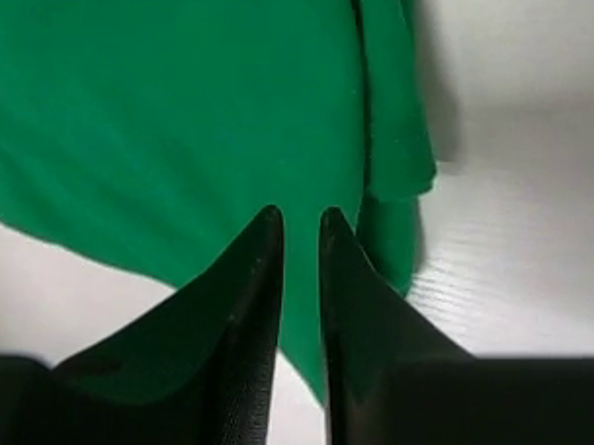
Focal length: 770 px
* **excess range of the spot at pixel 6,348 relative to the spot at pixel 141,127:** 300 mm
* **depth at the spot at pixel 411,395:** 37 mm
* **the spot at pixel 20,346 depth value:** 515 mm
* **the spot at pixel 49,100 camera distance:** 259 mm
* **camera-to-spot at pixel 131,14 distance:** 207 mm
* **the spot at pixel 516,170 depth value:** 181 mm
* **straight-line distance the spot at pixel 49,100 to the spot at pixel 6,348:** 328 mm
